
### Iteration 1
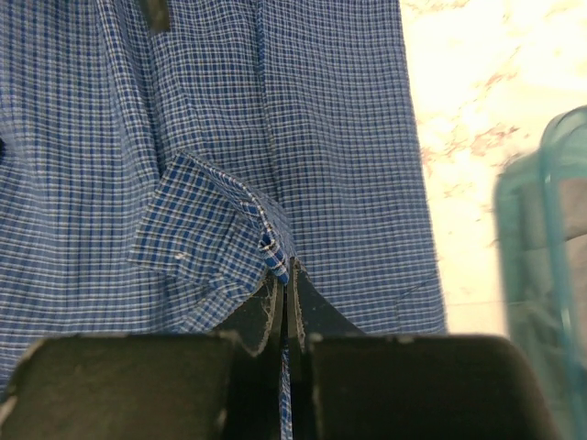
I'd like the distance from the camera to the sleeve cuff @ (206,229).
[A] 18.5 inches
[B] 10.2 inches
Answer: [B]
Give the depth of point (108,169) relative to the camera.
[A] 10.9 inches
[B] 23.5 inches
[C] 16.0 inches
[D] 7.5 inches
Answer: [A]
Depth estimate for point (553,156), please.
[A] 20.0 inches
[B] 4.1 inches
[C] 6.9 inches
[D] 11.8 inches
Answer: [D]

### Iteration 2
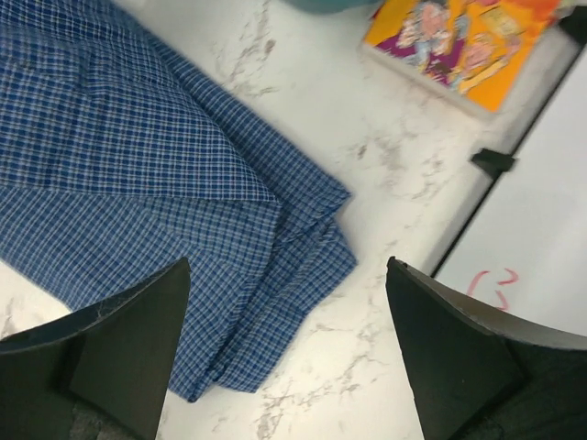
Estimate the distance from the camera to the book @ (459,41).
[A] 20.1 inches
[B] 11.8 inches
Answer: [B]
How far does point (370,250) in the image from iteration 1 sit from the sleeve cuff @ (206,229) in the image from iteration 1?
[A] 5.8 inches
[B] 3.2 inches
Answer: [A]
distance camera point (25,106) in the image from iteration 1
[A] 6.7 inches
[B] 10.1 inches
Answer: [B]

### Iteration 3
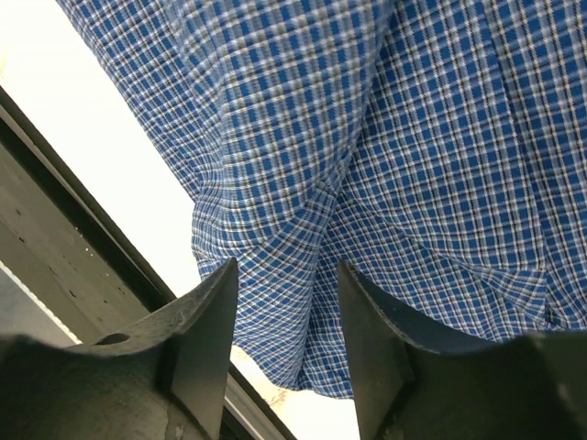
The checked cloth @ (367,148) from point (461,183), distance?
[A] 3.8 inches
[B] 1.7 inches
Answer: [B]

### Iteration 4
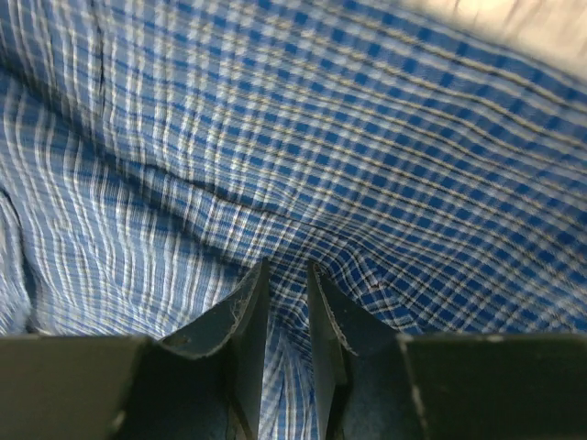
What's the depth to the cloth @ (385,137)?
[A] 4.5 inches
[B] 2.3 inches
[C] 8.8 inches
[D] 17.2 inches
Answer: [A]
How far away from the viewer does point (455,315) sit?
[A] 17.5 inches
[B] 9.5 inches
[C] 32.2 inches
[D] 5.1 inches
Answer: [D]
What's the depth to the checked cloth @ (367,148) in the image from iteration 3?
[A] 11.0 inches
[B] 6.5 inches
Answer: [B]
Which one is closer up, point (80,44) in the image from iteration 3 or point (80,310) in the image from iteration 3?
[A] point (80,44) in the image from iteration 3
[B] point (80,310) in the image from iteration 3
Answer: [A]
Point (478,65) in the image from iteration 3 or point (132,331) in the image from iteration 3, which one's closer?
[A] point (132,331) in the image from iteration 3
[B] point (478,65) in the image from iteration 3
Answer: [A]
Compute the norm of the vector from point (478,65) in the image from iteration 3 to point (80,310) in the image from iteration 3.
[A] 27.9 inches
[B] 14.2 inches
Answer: [B]
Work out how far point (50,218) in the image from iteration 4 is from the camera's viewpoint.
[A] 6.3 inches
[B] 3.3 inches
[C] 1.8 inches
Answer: [A]
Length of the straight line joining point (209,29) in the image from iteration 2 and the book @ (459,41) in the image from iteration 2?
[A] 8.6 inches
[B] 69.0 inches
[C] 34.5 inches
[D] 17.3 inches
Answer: [A]
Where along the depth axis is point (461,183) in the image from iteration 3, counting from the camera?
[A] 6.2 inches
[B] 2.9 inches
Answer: [A]
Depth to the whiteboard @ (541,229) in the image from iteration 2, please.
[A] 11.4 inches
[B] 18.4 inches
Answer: [A]
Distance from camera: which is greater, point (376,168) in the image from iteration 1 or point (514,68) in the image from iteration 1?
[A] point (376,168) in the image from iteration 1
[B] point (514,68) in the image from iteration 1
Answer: [B]
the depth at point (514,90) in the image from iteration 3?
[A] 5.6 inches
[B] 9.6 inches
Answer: [A]
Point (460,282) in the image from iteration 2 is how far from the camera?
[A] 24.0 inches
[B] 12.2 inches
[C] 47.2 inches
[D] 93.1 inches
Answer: [B]
